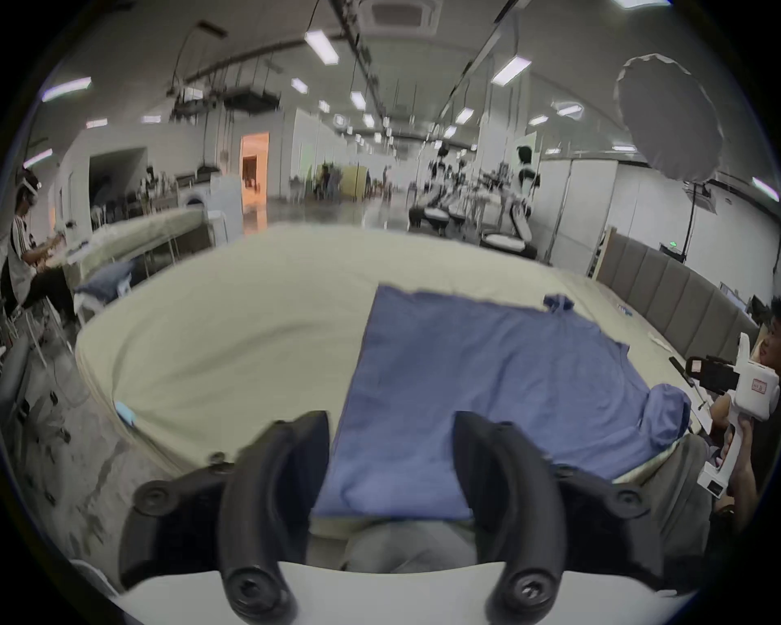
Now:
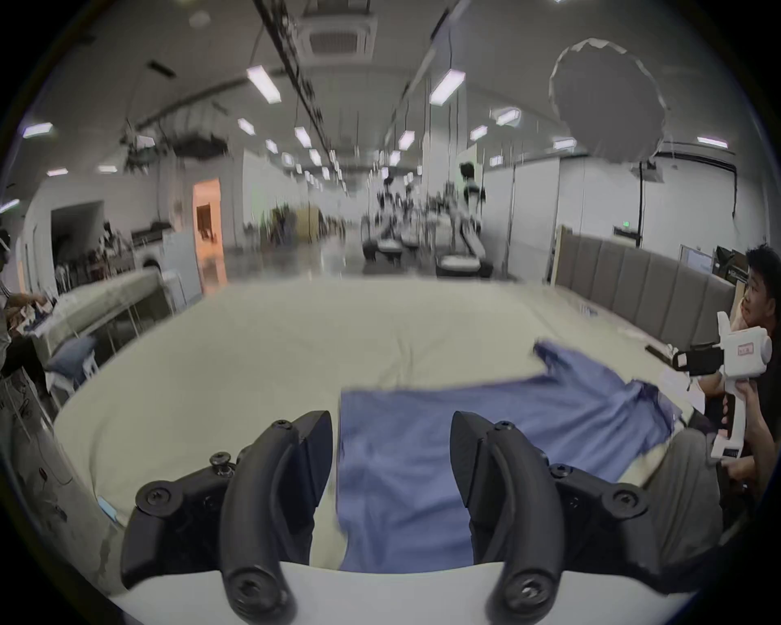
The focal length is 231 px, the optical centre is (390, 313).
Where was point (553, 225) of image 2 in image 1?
[602, 226]
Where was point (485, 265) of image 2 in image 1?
[529, 248]
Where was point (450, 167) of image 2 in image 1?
[506, 148]
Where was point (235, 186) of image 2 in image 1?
[284, 140]
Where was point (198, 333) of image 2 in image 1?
[249, 261]
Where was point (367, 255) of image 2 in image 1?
[412, 220]
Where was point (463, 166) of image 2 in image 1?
[520, 149]
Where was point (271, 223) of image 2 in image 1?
[317, 178]
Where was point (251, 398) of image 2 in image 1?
[307, 316]
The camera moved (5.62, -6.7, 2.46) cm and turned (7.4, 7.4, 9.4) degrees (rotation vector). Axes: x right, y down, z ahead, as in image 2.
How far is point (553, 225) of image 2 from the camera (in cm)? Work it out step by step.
In image 1: (602, 226)
Lens distortion: too large to triangulate
Depth by eye ≈ 228.8 cm
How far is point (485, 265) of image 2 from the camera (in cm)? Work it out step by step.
In image 1: (529, 248)
Lens distortion: too large to triangulate
Depth by eye ≈ 264.6 cm
